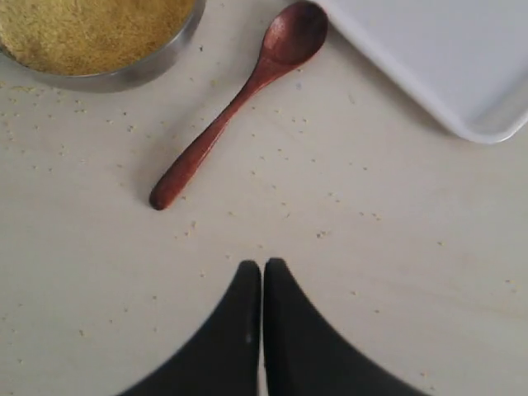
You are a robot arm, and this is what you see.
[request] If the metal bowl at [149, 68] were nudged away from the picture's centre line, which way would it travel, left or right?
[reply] left
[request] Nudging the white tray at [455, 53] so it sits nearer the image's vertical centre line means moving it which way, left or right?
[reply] left
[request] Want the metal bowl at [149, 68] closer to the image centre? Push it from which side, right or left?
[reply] left
